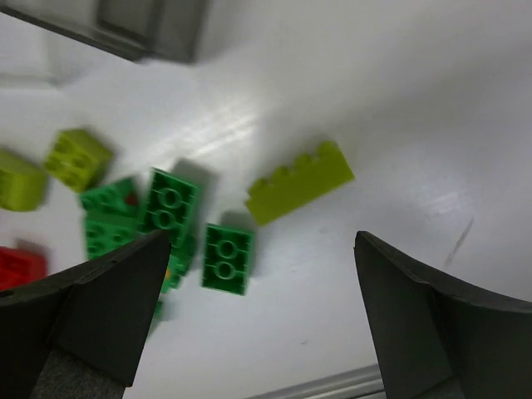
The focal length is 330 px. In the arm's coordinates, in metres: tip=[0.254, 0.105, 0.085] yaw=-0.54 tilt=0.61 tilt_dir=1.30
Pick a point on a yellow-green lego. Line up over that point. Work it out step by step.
Yellow-green lego: at (276, 195)
Where the gripper would land: (277, 208)
Error right in the image ≈ -0.001 m
Error up in the image ≈ 0.008 m
Image right, in the arm's axes = (cos(yaw), sin(yaw)) = (cos(-0.54), sin(-0.54)) = (0.858, -0.514)
Image up, in the arm's axes = (-sin(yaw), cos(yaw)) = (0.514, 0.858)
Move = error right * image right + error up * image up = -0.001 * (0.858, -0.514) + 0.008 * (0.514, 0.858) = (0.003, 0.007) m
Target = tip + move = (0.254, 0.105) + (0.003, 0.007) = (0.257, 0.112) m
Distance to move = sqrt(0.003^2 + 0.007^2) = 0.008 m
Lined up already (within 0.02 m)? 0.008 < 0.02, so yes
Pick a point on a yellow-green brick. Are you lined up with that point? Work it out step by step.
Yellow-green brick: at (22, 180)
Where the gripper would land: (277, 208)
Error right in the image ≈ -0.183 m
Error up in the image ≈ 0.006 m
Image right, in the arm's axes = (cos(yaw), sin(yaw)) = (cos(-0.54), sin(-0.54)) = (0.858, -0.514)
Image up, in the arm's axes = (-sin(yaw), cos(yaw)) = (0.514, 0.858)
Move = error right * image right + error up * image up = -0.183 * (0.858, -0.514) + 0.006 * (0.514, 0.858) = (-0.154, 0.099) m
Target = tip + move = (0.254, 0.105) + (-0.154, 0.099) = (0.100, 0.204) m
Distance to move = sqrt((-0.154)^2 + 0.099^2) = 0.183 m
Lined up (within 0.02 m)? 0.183 >= 0.02, so no
